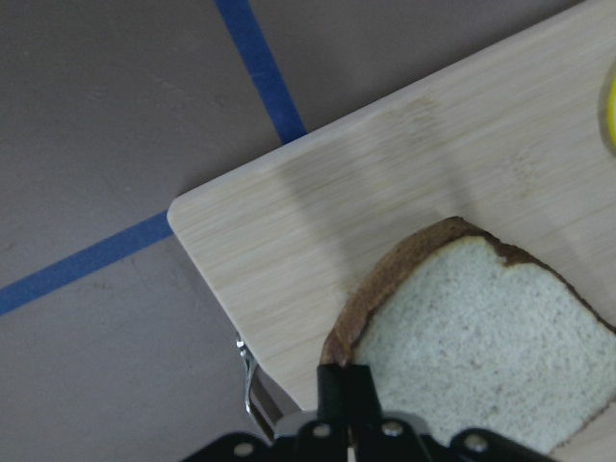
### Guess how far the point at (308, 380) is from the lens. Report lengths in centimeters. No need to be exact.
19cm, roughly.

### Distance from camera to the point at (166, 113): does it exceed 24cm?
No

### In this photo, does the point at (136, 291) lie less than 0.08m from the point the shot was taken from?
No

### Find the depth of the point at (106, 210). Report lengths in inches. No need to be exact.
7in.

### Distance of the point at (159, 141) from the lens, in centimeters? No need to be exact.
The point at (159, 141) sits about 16cm away.

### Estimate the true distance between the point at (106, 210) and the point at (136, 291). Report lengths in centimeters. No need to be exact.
Estimated: 4cm.

